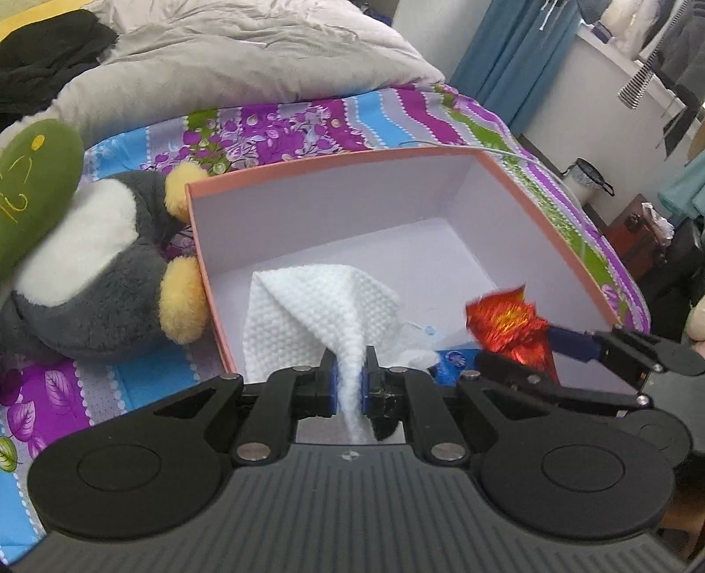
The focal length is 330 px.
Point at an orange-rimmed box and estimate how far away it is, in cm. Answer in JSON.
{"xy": [436, 223], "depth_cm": 40.5}
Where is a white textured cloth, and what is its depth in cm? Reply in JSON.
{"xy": [304, 311], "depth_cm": 14.5}
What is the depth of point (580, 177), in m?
1.49
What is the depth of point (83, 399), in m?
0.20
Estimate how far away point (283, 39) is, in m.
0.52
